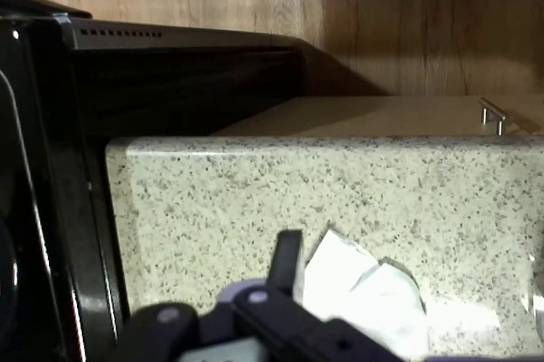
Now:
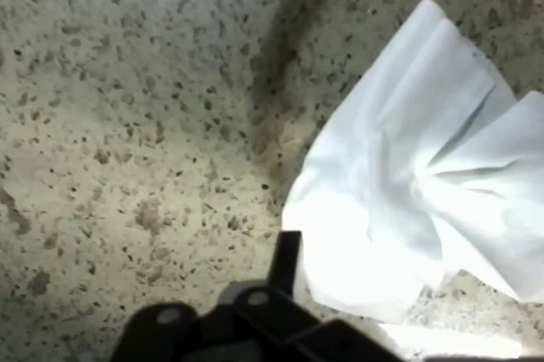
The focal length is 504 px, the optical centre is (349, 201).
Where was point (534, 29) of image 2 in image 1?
[382, 234]
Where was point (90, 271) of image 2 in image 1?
hidden
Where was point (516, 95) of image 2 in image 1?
[379, 263]
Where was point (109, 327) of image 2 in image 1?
out of view
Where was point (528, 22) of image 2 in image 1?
[379, 232]
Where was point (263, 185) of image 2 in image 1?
hidden
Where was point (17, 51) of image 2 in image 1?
[156, 265]
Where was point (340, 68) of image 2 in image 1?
hidden
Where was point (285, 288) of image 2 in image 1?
on the gripper
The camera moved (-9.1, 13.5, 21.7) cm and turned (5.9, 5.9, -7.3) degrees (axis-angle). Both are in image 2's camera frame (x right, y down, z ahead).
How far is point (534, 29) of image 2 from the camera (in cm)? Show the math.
Match in image 1: (382, 234)
Lens distortion: small
Corrected for the turn = (382, 234) rotated by (-5.9, -5.9, 7.3) degrees = (322, 287)
Disparity in y = 287 - 29 = 258 px
Pixels from centre = 287 - 201 = 86 px
Depth = (focal length × move down - pixels from centre × move ahead) / disparity = (504 × 13.5 - 86 × 21.7) / 258 = (6804 - 1866.2) / 258 = 4937.8 / 258 = 19.1 cm
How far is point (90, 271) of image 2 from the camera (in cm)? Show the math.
Match in image 1: hidden, so can't triangulate
Estimated depth ≈ 21.6 cm
